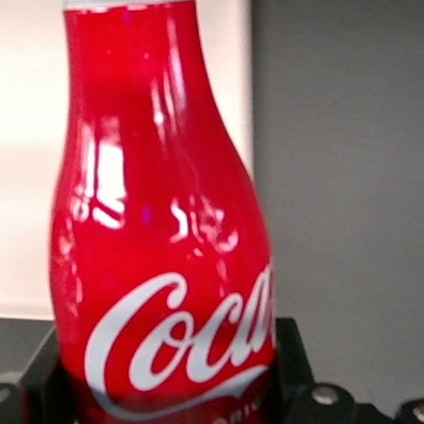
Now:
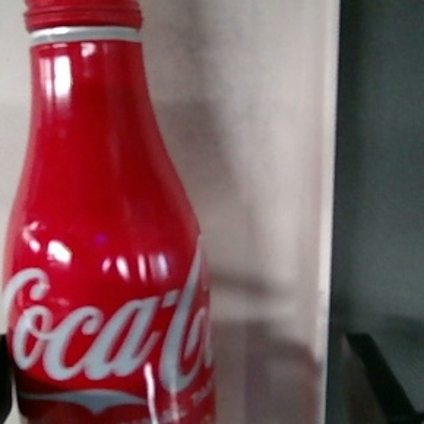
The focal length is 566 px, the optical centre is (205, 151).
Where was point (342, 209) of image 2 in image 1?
[260, 97]
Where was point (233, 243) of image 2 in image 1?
hidden
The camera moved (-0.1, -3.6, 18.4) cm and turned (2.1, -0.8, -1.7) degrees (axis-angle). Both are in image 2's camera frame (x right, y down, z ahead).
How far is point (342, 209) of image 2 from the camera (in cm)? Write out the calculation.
Same point in image 1: (260, 97)
Lens distortion: small
Without the rotation = (260, 97) rotated by (-2.1, 0.8, 1.7) degrees = (269, 120)
Shift in y = 120 - 209 = -89 px
Pixels from centre = 120 - 151 = -31 px
Depth = (focal length * move down - pixels from centre * move ahead) / shift = (566 * (-3.6) - (-31) * 18.4) / (-89) = (-2037.6 - (-570.4)) / (-89) = -1467.2 / (-89) = 16.5 cm
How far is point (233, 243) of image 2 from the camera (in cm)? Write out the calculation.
Same point in image 1: hidden, so can't triangulate
Estimated depth ≈ 17.1 cm
